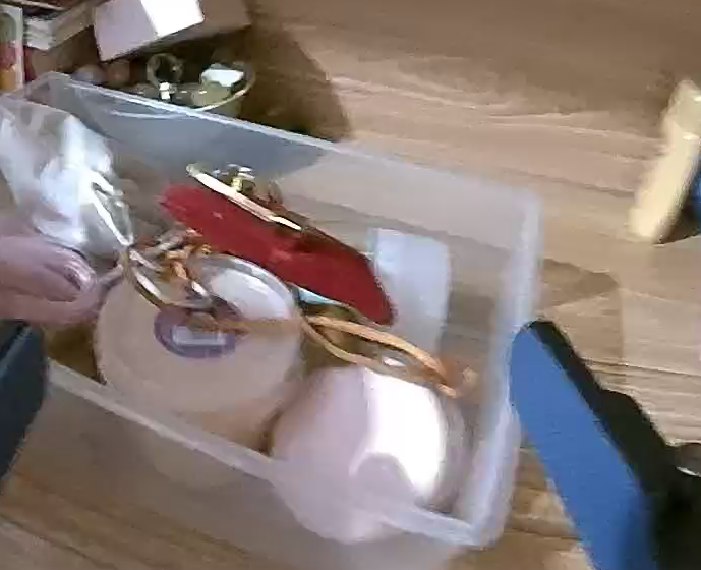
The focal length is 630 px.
| the spot at x=187, y=509 distance from lens (m) | 0.198 |
| depth reading for the round cream tin at pixel x=203, y=342 (m) | 0.193 |
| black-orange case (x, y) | not visible |
| true distance the spot at x=653, y=512 to the pink round case at pixel x=376, y=444 (m) | 0.113 |
| Distance (the bin wall at pixel x=387, y=546, the spot at x=640, y=124) (m) | 0.318 |
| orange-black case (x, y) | no orange-black case in this image |
